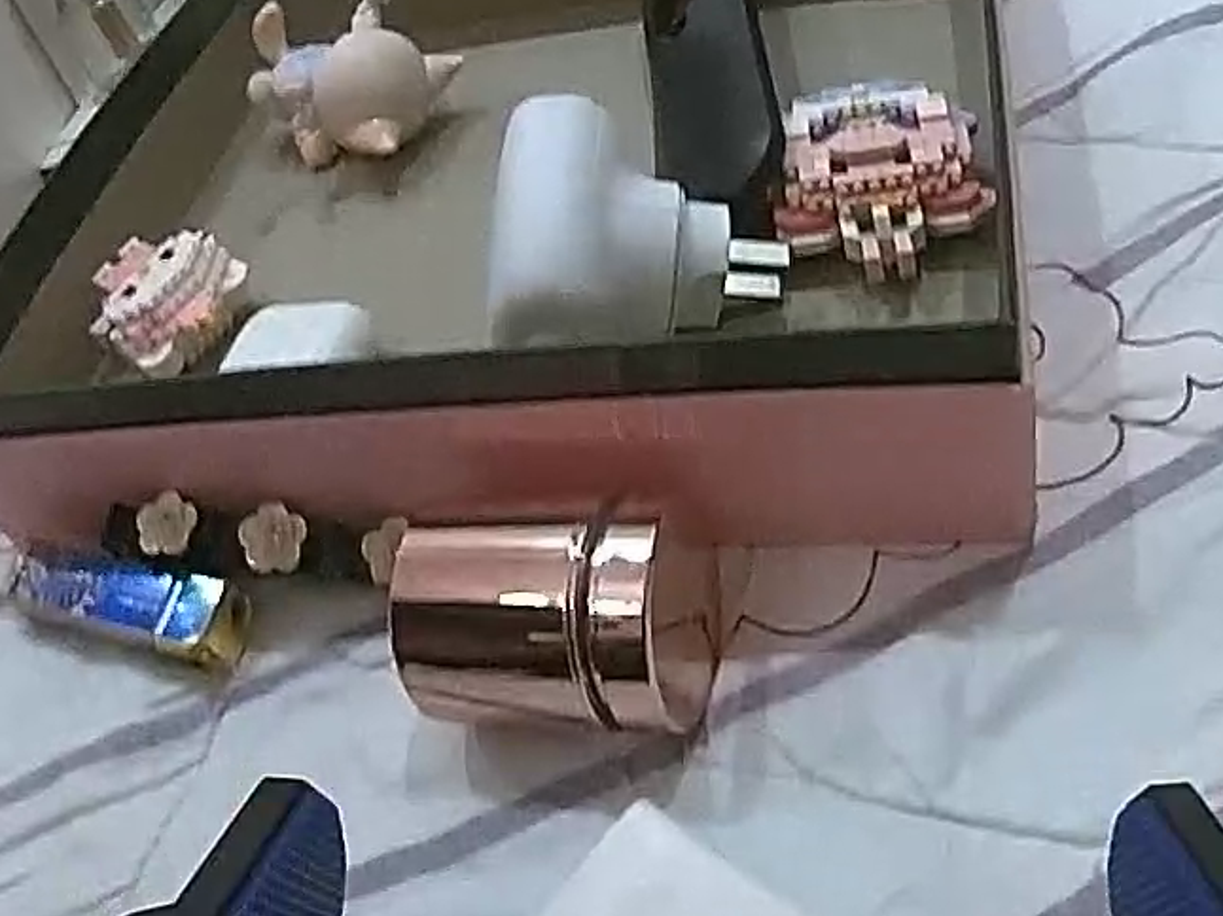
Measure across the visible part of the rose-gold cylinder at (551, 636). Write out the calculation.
Real size ≈ 3.6 cm
Opposite edges: (551, 523), (551, 722)
Apparent size = 722 - 523 = 199 px
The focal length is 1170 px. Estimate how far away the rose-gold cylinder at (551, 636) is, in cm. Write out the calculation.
Depth = focal length * real size / apparent size = 1170 * 3.6 / 199 = 21.2 cm
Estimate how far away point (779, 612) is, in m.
0.23
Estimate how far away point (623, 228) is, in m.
0.25
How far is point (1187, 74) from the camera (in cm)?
30.5
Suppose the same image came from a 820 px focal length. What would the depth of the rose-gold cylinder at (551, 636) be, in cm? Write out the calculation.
Depth = focal length * real size / apparent size = 820 * 3.6 / 199 = 14.8 cm
